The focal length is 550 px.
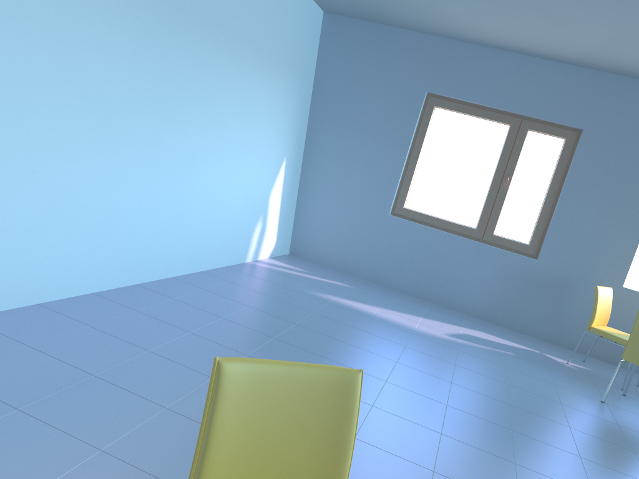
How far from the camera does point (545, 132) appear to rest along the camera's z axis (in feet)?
17.0

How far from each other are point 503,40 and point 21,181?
4075 millimetres

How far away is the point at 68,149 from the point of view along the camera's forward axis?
2712 mm

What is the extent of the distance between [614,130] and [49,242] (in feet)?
15.3

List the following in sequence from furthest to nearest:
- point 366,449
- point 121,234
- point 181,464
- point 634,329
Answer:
1. point 634,329
2. point 121,234
3. point 366,449
4. point 181,464

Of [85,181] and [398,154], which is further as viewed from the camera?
[398,154]

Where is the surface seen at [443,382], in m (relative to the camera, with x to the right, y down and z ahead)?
(0.76, 0.87, 3.39)

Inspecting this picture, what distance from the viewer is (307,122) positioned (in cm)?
576

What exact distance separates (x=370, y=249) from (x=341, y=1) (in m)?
2.38

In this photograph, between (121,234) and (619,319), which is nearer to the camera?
(121,234)

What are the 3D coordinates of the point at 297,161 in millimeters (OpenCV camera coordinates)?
(-227, -803, 5677)

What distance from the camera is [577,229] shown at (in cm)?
510

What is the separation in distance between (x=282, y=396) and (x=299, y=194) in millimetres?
4780

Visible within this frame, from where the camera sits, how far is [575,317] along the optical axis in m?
5.15

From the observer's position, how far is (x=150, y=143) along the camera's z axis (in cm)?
326

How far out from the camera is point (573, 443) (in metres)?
3.01

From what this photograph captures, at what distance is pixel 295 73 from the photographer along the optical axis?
5.21 metres

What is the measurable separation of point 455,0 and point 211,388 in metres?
3.96

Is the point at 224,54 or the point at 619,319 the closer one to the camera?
the point at 224,54

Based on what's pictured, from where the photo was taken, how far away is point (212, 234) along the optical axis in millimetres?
4280

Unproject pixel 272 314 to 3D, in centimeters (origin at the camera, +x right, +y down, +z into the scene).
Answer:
(-32, 51, 374)

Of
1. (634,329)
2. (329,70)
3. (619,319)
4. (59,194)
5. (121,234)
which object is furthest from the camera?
(329,70)

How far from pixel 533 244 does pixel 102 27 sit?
4164mm
